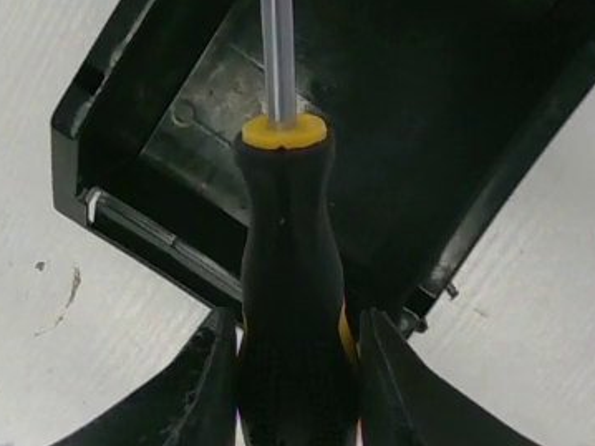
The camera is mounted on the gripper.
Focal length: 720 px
> What is the true 3D distance from the spot at pixel column 53, row 312 to the screwdriver at pixel column 289, row 252?
7.7 inches
> what depth is the screwdriver at pixel column 289, row 252 at
5.1 inches
> Need depth of the spot at pixel column 206, row 438 from the camera.
3.5 inches
> What's the camera depth reading for the spot at pixel column 53, row 312?
11.6 inches
> Less than 5 inches from the camera: is that where the spot at pixel column 4, row 105 is?
no
> Say how far the spot at pixel column 52, row 420 is from the spot at pixel column 506, row 24.
9.6 inches
